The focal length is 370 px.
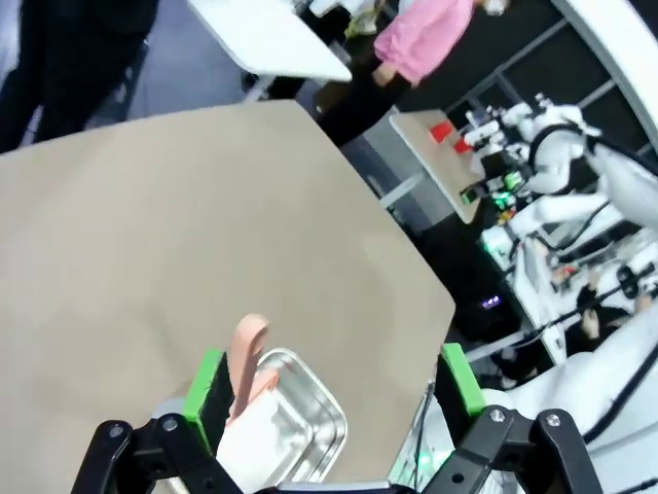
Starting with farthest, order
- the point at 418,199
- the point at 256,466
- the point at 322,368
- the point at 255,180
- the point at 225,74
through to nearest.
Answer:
the point at 418,199
the point at 225,74
the point at 255,180
the point at 322,368
the point at 256,466

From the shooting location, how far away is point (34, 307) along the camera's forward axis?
0.867ft

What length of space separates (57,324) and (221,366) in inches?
10.01

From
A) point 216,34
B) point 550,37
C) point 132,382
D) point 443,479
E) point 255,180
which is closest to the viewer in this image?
point 443,479

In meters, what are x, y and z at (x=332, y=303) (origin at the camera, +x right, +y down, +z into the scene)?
(0.006, 0.074, 0.541)

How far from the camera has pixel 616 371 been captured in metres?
0.456

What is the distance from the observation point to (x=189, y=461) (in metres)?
0.081

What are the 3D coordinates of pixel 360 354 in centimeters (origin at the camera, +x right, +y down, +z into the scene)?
(4.6, 14.6, 52.2)

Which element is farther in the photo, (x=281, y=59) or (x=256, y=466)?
(x=281, y=59)

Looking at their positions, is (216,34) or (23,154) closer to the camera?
(23,154)

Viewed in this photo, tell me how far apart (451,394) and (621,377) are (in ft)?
1.820

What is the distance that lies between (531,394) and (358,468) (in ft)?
1.328

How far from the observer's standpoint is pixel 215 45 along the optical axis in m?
2.331

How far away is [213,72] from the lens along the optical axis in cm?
214.2

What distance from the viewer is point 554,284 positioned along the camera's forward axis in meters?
2.188

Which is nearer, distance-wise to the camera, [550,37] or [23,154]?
[23,154]

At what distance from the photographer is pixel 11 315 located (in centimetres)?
24.4

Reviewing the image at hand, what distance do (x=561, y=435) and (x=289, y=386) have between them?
0.341m

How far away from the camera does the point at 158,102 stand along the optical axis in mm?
1686

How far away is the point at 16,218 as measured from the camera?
283mm

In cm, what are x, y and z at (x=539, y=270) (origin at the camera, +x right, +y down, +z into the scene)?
(128.4, 10.7, 202.7)

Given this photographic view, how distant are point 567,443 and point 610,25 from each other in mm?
4420

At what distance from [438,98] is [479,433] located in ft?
14.750
